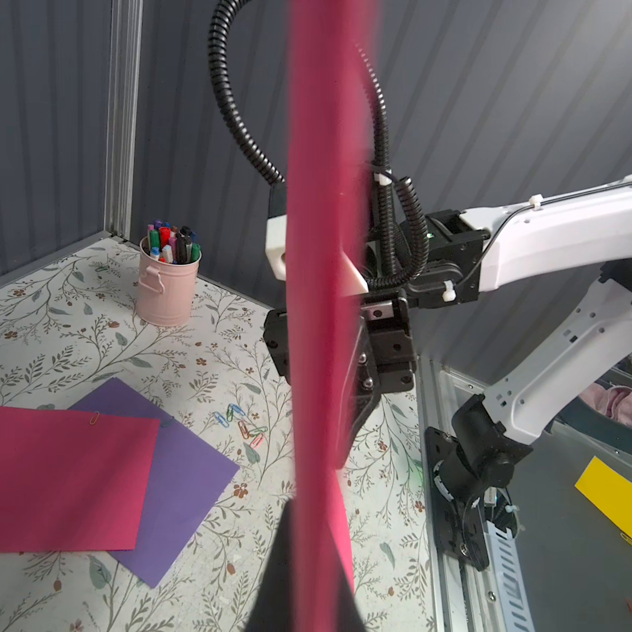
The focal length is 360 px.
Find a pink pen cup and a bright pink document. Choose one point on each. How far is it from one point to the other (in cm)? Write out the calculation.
Pink pen cup: at (166, 293), depth ≈ 56.2 cm
Bright pink document: at (25, 479), depth ≈ 36.3 cm
Gap across the image ≈ 20.2 cm
Depth gap = 56.2 - 36.3 = 19.9 cm
Distance = √(gap across the image² + depth gap²) = √(20.2² + 19.9²) = 28.4 cm
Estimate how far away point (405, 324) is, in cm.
25.0
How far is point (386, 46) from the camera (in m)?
0.56
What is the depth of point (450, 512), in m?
0.50
